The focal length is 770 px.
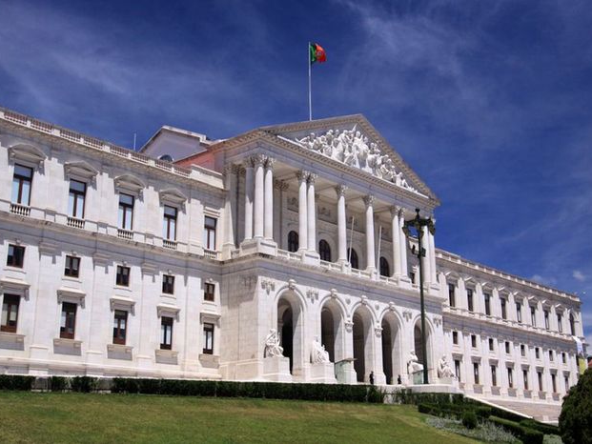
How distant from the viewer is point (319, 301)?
178ft

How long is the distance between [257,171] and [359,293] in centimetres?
1266

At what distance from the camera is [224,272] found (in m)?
52.7

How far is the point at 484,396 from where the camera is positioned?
76.9 meters

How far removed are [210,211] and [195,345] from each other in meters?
9.43

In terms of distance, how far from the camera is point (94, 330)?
44839 mm

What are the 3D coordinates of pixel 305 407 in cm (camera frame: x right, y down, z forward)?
(47, 899, 3753)

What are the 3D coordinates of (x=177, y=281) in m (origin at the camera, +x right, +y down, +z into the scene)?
(-7.64, 3.85, 50.26)

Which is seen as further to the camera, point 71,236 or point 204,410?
point 71,236

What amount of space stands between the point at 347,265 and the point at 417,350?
13618mm

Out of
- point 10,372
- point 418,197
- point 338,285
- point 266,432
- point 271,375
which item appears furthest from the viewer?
point 418,197

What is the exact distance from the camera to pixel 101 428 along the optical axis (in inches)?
999

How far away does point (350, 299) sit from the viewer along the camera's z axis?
5706cm

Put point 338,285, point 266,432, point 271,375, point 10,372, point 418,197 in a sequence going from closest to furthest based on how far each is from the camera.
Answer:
point 266,432
point 10,372
point 271,375
point 338,285
point 418,197

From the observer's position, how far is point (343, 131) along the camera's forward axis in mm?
60468

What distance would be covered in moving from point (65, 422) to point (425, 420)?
62.3 feet

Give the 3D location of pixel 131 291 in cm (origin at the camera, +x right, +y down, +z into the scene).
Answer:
(-1004, 421, 4740)

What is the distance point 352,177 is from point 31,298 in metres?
26.9

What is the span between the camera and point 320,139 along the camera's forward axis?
57.7 m

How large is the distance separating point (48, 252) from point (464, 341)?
4721 centimetres

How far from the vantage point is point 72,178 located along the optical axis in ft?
151

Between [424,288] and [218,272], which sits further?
[424,288]
